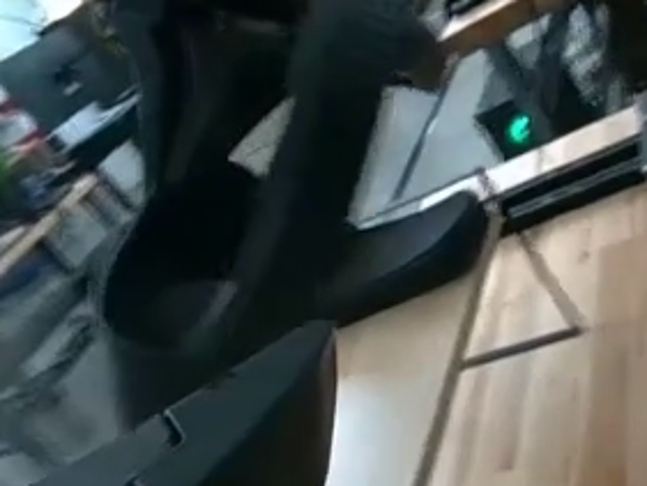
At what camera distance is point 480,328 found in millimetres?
753

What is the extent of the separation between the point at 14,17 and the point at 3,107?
1.879ft

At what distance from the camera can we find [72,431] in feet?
12.73

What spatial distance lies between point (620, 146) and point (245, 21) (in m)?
0.63

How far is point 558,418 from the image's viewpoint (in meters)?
0.58

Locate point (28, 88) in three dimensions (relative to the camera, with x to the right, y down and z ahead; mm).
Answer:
(-1620, -870, 4508)

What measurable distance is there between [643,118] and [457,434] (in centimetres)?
43.5

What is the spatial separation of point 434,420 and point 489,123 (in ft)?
7.05

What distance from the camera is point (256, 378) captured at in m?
0.09

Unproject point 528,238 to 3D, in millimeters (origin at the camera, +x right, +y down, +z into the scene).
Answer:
(233, -5, 821)

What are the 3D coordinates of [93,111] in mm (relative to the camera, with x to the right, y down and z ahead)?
(-1311, -770, 4632)

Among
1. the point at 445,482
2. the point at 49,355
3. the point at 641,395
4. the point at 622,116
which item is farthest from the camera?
the point at 49,355

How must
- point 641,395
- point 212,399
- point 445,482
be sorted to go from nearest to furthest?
point 212,399
point 641,395
point 445,482

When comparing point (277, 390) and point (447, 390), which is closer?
point (277, 390)

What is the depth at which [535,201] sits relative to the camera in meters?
0.85

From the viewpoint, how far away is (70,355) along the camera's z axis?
4045mm

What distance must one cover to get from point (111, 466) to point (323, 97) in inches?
9.10

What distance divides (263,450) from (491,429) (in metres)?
0.58

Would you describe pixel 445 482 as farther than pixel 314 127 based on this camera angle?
Yes

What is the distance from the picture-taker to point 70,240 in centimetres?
423.1

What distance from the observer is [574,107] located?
7.438ft

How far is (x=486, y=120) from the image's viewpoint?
246.0 cm

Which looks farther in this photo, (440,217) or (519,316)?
(519,316)
